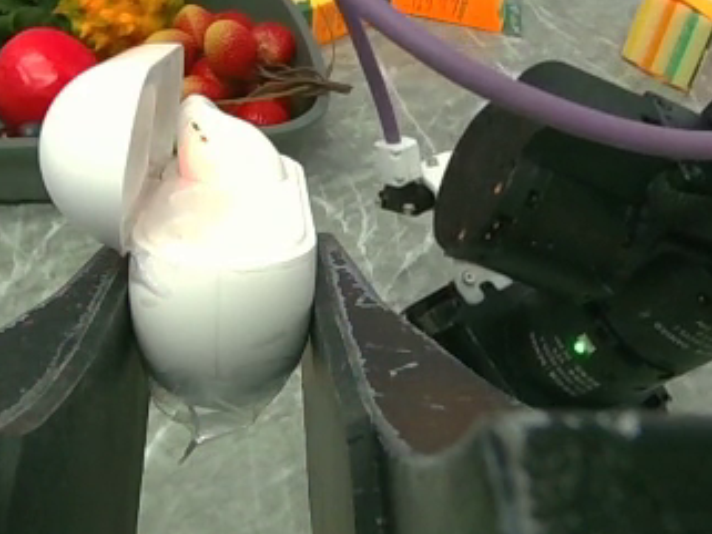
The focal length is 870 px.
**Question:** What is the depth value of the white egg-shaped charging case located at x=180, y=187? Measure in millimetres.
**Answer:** 125 millimetres

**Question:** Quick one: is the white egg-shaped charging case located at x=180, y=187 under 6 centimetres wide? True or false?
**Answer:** true

